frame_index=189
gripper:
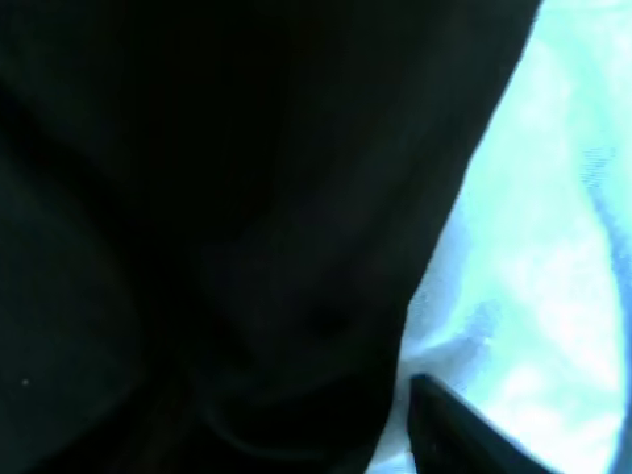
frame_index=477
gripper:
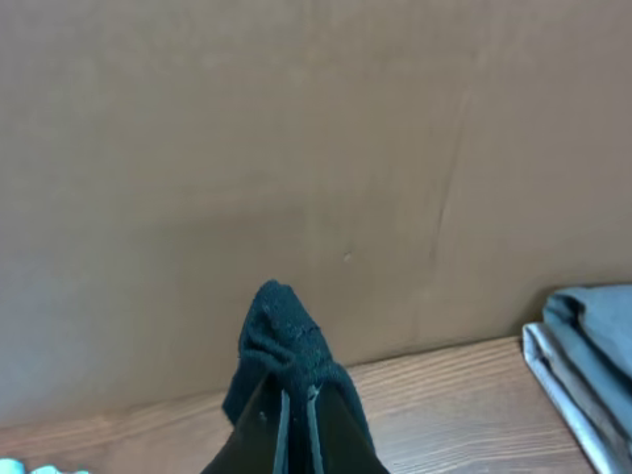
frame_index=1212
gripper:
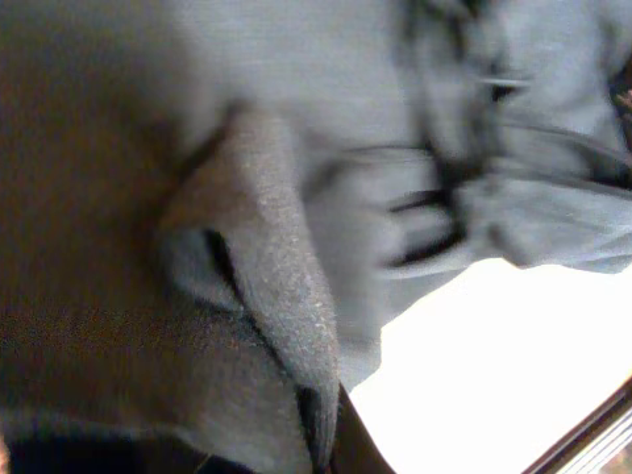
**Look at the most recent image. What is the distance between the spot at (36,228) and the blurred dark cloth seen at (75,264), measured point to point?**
0.018 metres

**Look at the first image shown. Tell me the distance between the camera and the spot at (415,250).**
0.107 metres

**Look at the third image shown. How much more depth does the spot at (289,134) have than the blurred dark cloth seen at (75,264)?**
0.034 metres

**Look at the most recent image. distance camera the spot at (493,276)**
0.273 metres

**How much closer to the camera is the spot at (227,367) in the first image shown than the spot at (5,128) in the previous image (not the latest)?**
0.163 metres

